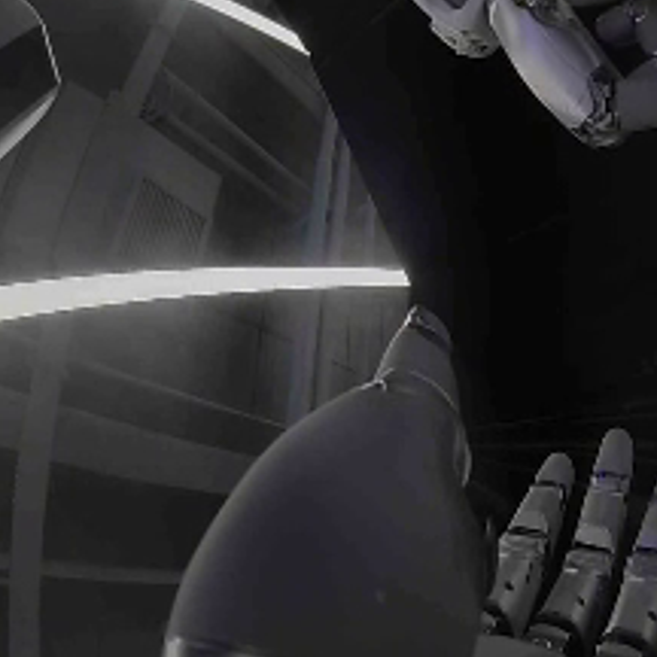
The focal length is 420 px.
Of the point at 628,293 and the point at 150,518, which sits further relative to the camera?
the point at 150,518

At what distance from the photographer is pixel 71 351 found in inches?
73.20

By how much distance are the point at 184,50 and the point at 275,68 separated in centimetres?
80.6

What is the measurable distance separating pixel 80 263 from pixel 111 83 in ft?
2.966

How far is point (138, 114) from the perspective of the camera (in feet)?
7.569

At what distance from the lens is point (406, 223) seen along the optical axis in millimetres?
1649

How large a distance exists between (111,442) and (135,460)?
12.4cm

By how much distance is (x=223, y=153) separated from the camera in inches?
108.38

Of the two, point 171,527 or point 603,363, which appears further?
point 171,527

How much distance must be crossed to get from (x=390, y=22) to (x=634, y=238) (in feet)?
3.165

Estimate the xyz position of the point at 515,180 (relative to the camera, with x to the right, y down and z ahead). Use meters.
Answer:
(0.574, -0.393, 1.210)

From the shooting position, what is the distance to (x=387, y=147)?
1.552m

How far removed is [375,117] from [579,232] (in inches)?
32.66

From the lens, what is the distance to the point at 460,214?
1429 millimetres

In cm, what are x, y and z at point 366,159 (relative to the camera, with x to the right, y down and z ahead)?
(13.5, -54.5, 164.5)

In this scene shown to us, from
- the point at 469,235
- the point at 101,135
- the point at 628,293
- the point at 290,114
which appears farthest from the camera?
the point at 290,114

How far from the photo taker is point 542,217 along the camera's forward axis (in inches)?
46.15

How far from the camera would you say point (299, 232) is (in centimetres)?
307.2

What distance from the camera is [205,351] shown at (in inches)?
90.09

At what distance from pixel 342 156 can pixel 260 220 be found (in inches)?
37.38

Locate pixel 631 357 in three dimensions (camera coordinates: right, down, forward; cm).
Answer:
(82.8, 4.7, 94.2)

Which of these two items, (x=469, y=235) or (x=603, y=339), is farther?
(x=469, y=235)

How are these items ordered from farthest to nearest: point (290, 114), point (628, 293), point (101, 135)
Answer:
point (290, 114) → point (101, 135) → point (628, 293)
